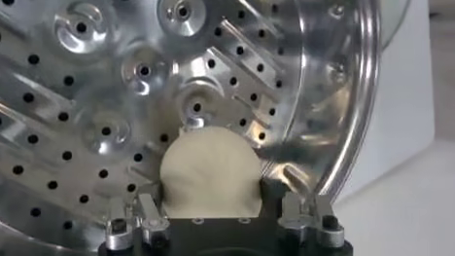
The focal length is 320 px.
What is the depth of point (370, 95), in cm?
22.8
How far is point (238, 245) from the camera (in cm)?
14.2
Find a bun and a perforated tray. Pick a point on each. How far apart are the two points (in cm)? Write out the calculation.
Bun: at (209, 171), depth ~ 22.5 cm
Perforated tray: at (80, 76), depth ~ 21.6 cm
Difference in the image plane ~ 11.0 cm
Depth difference = 22.5 - 21.6 = 0.9 cm
Straight-line distance = sqrt(difference in the image plane**2 + depth difference**2) = sqrt(11.0**2 + 0.9**2) = 11.0 cm
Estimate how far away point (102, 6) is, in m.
0.21
